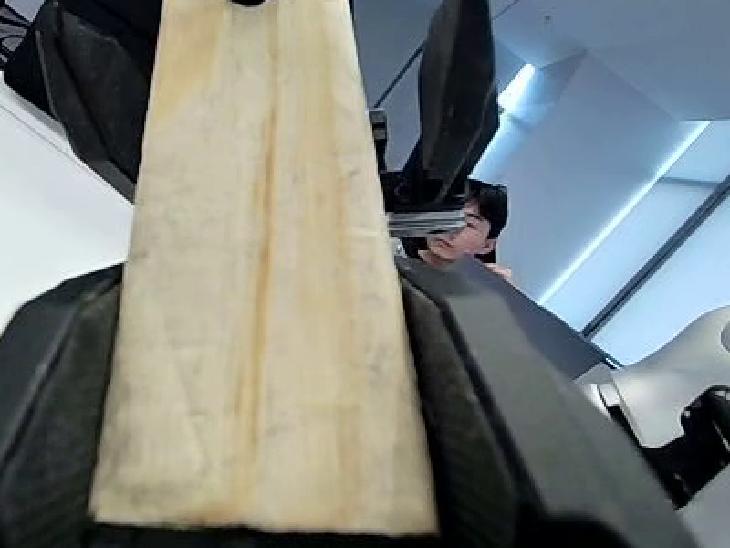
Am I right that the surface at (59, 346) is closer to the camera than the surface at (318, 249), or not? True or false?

True

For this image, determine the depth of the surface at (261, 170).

90 mm

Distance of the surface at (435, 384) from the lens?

70 mm

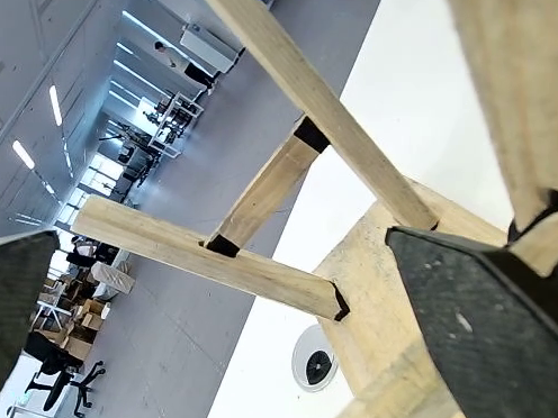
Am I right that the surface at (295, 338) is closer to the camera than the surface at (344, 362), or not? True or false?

False

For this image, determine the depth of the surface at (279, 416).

305 mm

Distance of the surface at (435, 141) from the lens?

350 mm

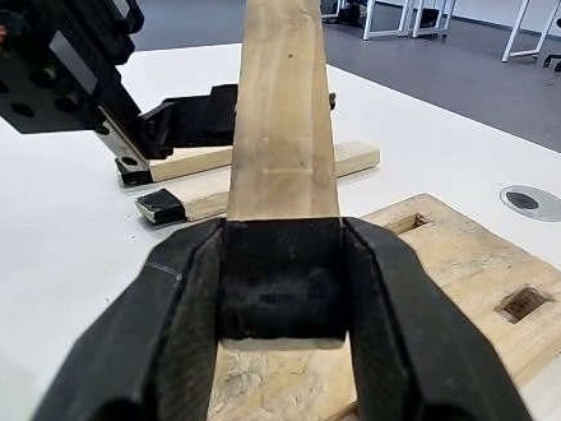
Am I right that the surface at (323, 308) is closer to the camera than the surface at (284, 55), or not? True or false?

True

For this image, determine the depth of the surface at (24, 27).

119 mm

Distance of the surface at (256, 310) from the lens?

89 mm

